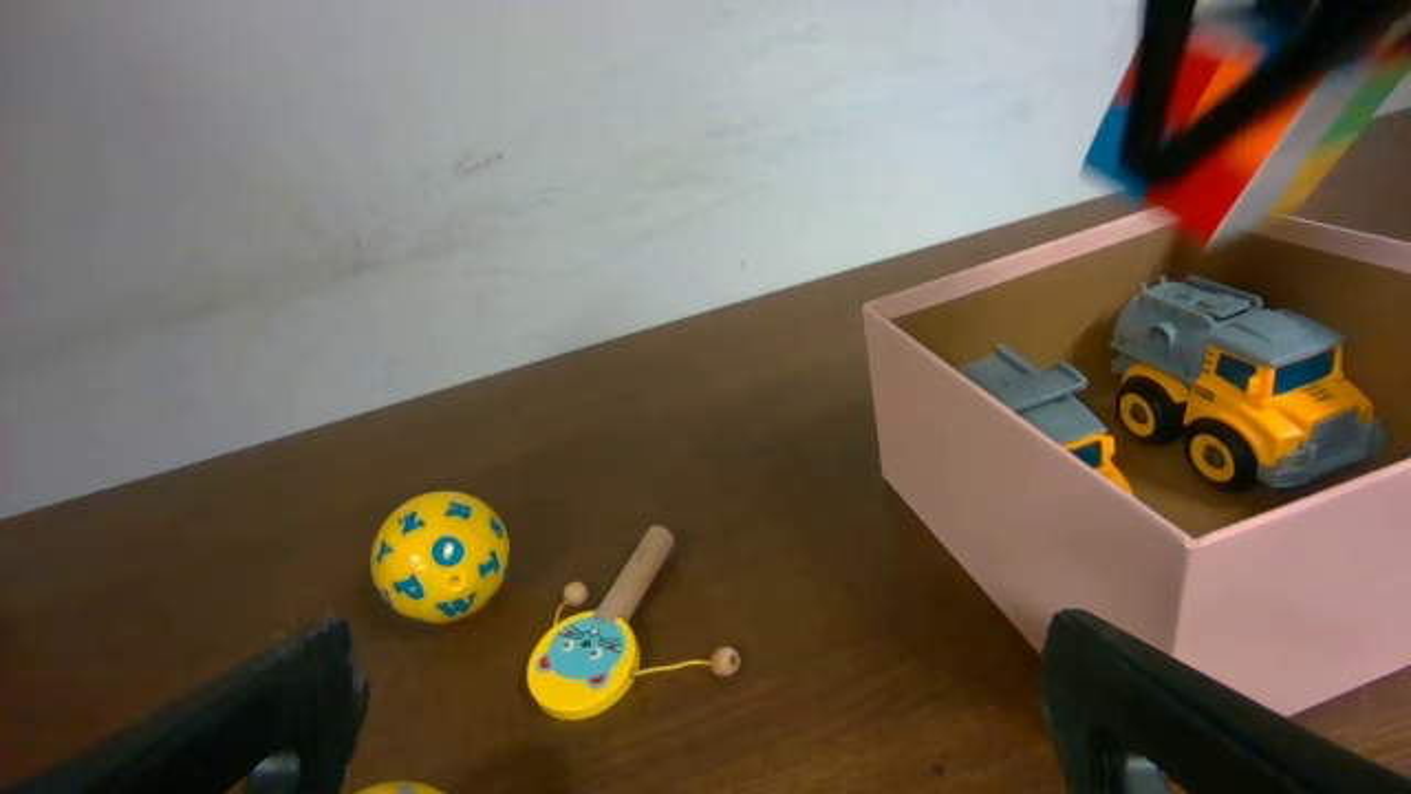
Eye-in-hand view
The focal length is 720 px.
gripper opening for the one-eyed yellow ball at <444, 539> (centimetres): 6.1
spatial distance the wooden handle at <640, 572> to the one-eyed yellow ball at <444, 539> (centimetres): 9.3
the wooden handle depth value (centimetres): 34.7
